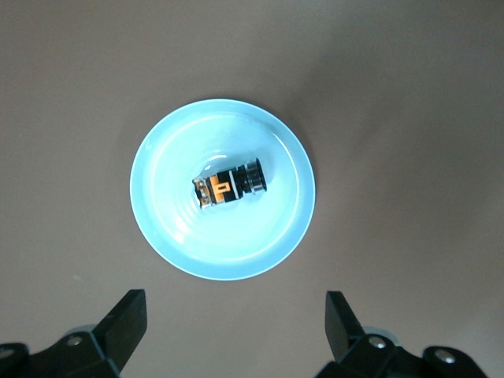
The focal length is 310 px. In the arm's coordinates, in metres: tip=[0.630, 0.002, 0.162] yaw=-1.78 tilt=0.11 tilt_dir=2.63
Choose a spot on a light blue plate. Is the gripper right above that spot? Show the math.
Light blue plate: pixel (237, 239)
Going straight down, the gripper lands at: (249, 221)
Offset right in the image: about -0.014 m
Offset up in the image: about -0.019 m
Image right, in the arm's axes = (cos(yaw), sin(yaw)) = (cos(-1.78), sin(-1.78)) = (-0.208, -0.978)
Image up, in the arm's axes = (-sin(yaw), cos(yaw)) = (0.978, -0.208)
Move = offset right * image right + offset up * image up = -0.014 * (-0.208, -0.978) + (-0.019) * (0.978, -0.208) = (-0.016, 0.018) m
New position = tip + move = (0.630, 0.002) + (-0.016, 0.018) = (0.614, 0.020) m
Length of the move = sqrt((-0.016)^2 + 0.018^2) = 0.024 m
Lined up (within 0.02 m)? 0.024 >= 0.02, so no
